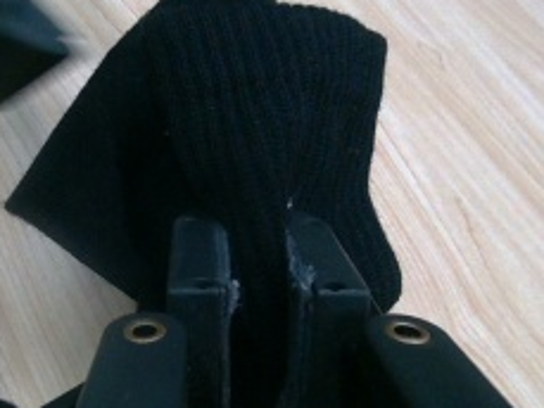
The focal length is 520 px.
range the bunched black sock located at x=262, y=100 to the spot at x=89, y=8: 182 mm
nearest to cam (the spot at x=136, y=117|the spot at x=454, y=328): The spot at x=136, y=117
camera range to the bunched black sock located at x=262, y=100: 88 mm
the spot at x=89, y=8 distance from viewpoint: 233 mm
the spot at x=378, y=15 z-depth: 309 mm
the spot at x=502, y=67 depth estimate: 325 mm
